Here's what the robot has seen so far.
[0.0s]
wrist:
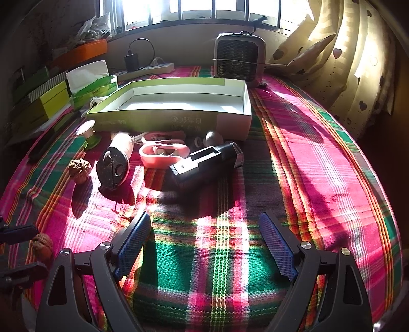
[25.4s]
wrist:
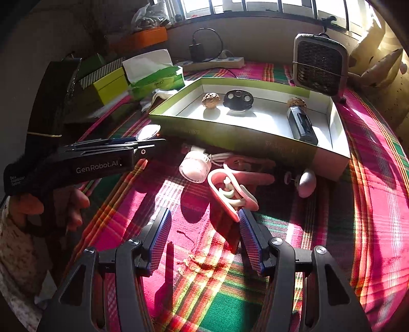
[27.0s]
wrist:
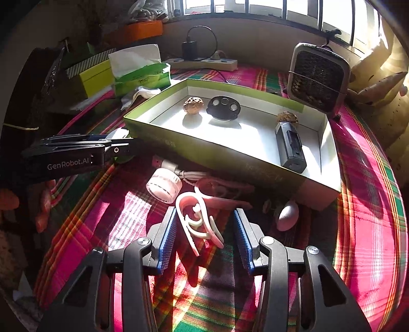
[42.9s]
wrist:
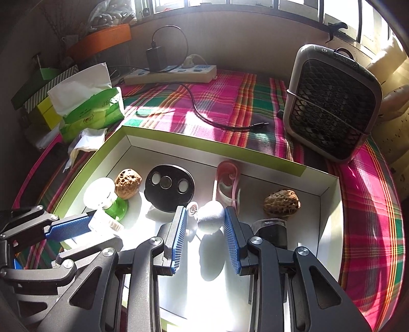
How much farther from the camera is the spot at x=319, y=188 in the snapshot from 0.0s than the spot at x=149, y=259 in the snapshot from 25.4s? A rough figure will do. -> 7 centimetres.
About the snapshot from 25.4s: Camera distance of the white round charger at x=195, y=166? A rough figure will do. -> Approximately 14 centimetres.
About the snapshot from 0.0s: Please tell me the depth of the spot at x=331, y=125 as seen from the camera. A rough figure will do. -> Approximately 23 centimetres.
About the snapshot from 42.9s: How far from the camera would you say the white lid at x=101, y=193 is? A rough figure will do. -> Approximately 11 centimetres.
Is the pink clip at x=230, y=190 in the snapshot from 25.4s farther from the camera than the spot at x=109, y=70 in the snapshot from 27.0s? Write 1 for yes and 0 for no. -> 0
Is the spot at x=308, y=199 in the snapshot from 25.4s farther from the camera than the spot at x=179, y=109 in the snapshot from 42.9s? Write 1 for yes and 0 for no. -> 0
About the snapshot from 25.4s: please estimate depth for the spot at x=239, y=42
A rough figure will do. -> Approximately 45 centimetres.
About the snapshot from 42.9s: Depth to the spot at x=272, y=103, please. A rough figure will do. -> Approximately 25 centimetres.
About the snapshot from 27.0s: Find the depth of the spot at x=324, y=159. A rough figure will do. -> Approximately 15 centimetres.
